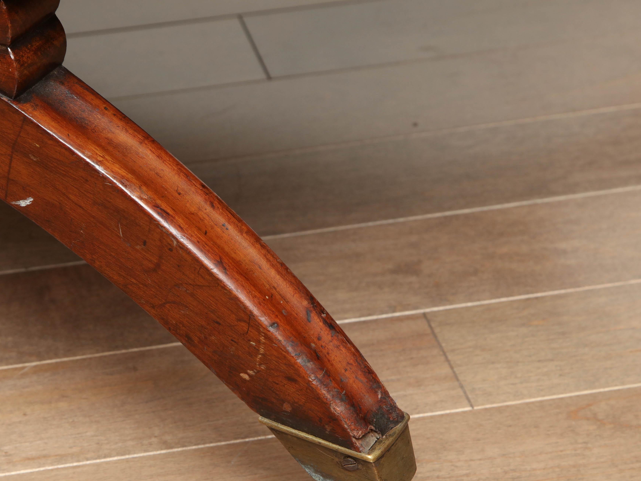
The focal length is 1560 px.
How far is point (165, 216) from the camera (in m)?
0.59
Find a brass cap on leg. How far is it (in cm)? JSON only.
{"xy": [352, 464], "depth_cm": 60.7}
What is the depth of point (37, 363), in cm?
75.3
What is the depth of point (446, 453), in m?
0.70
